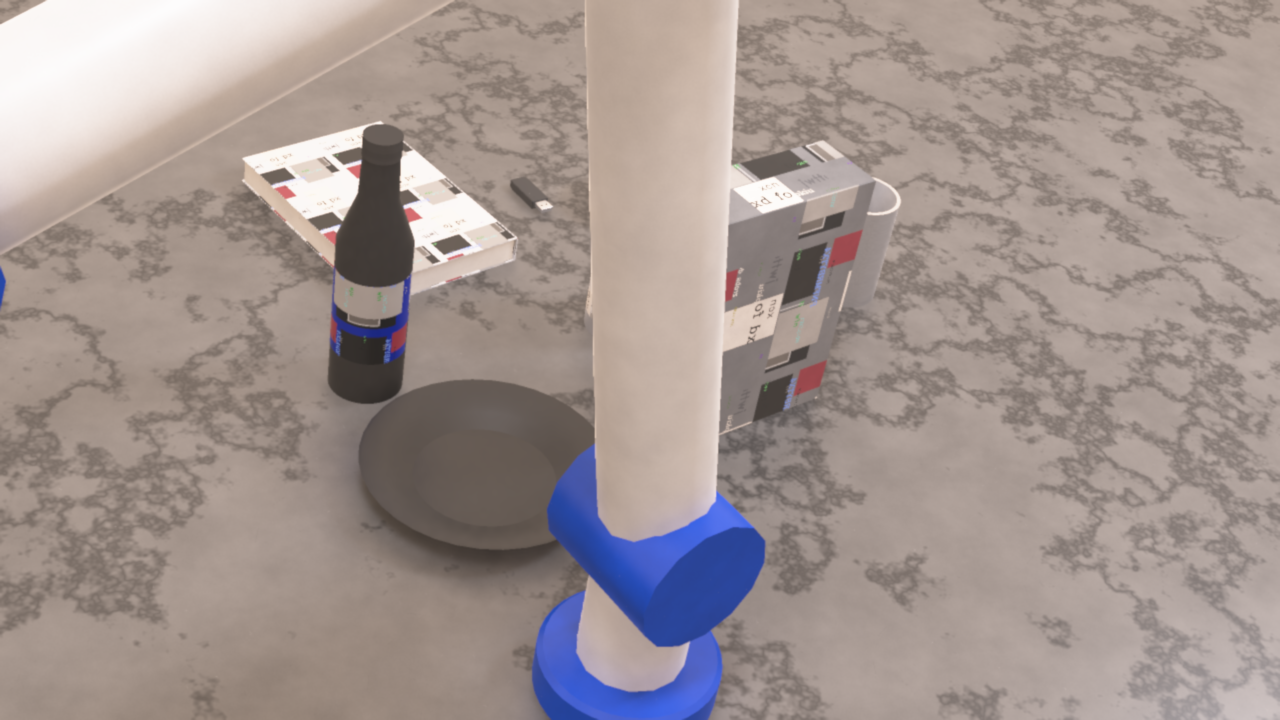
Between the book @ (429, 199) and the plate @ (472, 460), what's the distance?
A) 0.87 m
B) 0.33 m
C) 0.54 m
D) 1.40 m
B
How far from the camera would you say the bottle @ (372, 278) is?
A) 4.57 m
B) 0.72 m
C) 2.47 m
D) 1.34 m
D
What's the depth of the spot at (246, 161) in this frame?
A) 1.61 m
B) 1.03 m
A
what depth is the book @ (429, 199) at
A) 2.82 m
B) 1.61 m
B
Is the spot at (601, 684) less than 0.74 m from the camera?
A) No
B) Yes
A
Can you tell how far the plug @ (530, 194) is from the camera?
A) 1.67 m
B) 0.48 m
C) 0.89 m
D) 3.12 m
A
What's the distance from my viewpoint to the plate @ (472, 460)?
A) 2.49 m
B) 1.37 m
B
